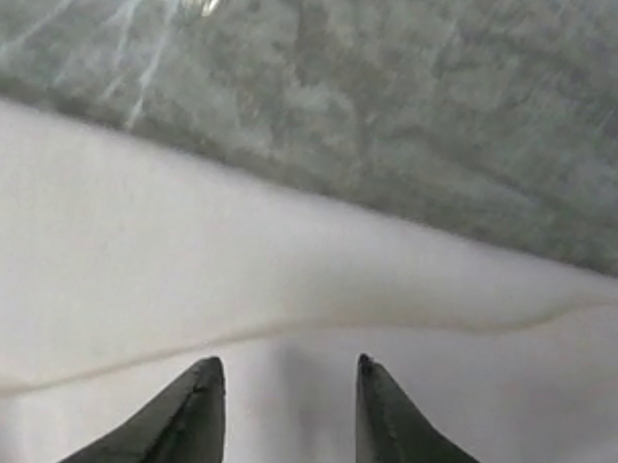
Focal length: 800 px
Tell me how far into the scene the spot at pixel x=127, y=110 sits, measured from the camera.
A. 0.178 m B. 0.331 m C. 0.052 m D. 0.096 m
A
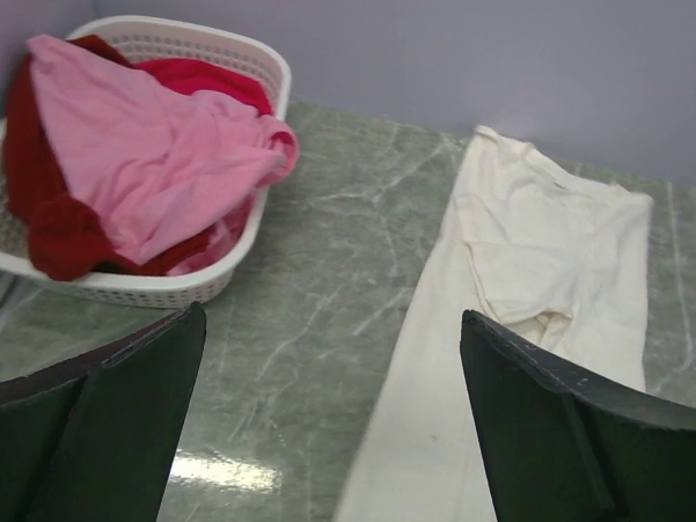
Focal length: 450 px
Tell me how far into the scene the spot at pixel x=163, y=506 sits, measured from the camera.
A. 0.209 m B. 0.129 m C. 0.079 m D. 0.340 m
D
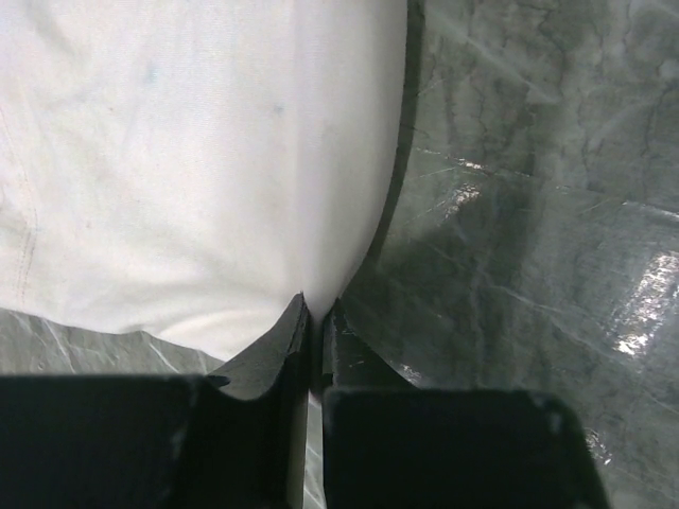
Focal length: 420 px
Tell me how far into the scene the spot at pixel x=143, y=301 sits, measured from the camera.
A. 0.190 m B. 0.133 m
A
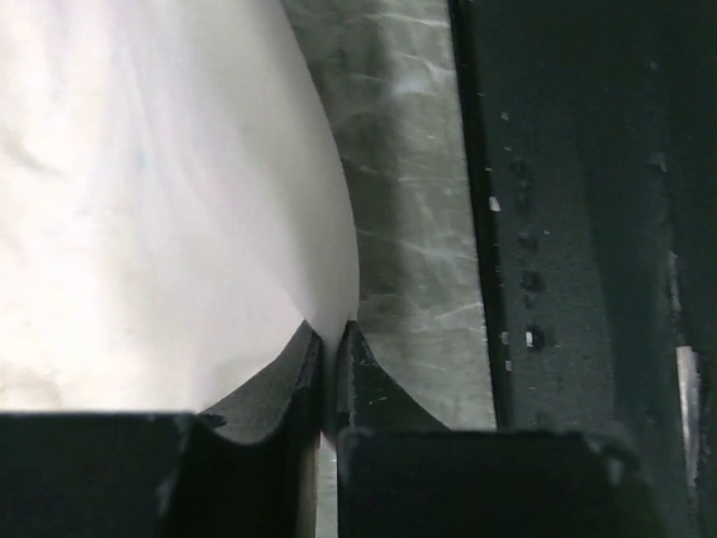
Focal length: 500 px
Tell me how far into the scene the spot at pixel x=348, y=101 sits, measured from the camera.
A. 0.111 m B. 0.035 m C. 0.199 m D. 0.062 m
C
